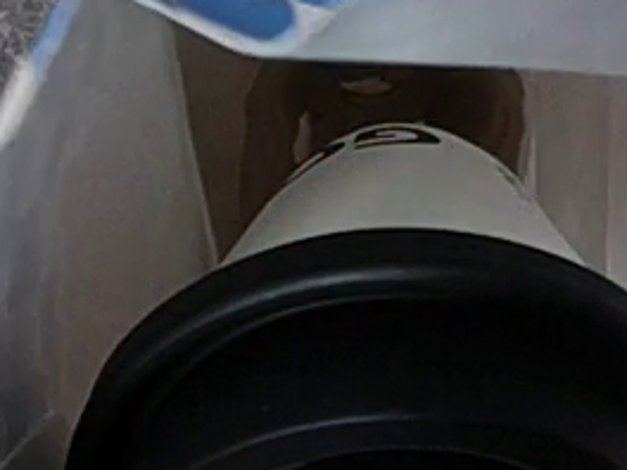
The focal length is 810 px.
The distance between the lens and the point at x=243, y=468 is 7.8 centimeters.
The point at x=369, y=395 appears at a camera distance of 7.8 centimeters.
The depth at the point at x=369, y=335 is 8.4 centimeters.
In camera coordinates, the point at x=347, y=295 has a depth of 8.6 centimeters.
In camera coordinates, the point at x=324, y=347 has a depth of 8.4 centimeters.
The distance from the camera to the point at x=214, y=411 is 8.3 centimeters.
